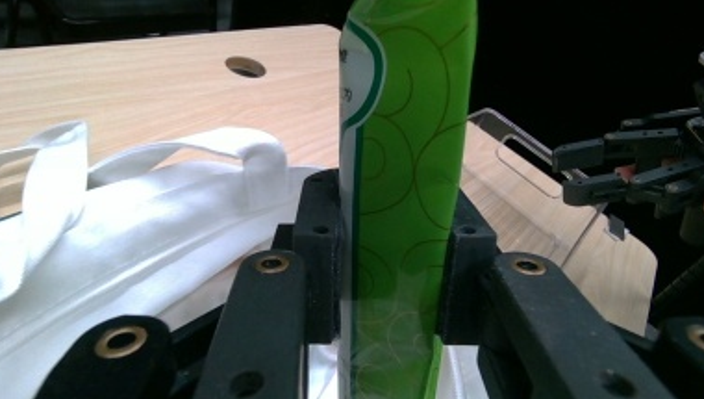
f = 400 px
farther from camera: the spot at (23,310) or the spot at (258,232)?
spot at (258,232)

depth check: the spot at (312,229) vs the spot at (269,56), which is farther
spot at (269,56)

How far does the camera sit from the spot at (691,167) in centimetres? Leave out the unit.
28.6

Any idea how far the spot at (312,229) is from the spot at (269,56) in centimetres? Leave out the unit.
49.8

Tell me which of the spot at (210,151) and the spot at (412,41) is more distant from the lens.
spot at (210,151)

